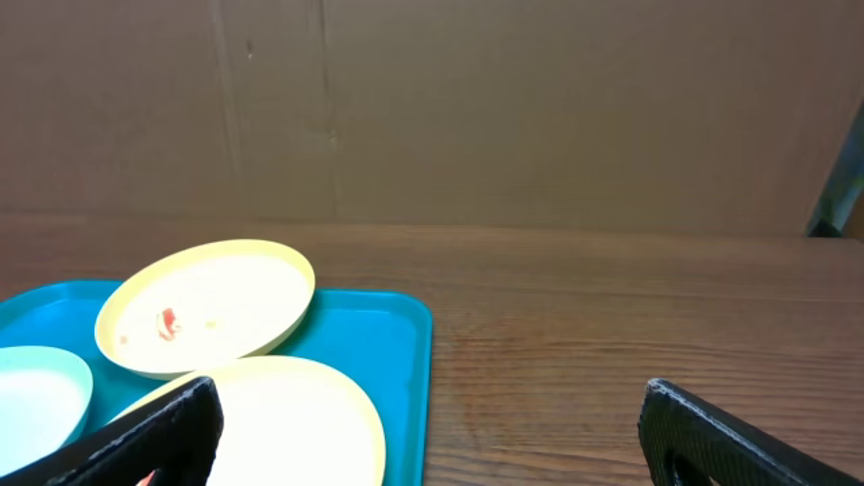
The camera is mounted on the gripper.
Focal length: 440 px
For it to be horizontally centred in the picture, the plate at (208, 308) would have to travel to the right.
Increasing the gripper's distance from the tray at (365, 331) requires a lateral move to the right.
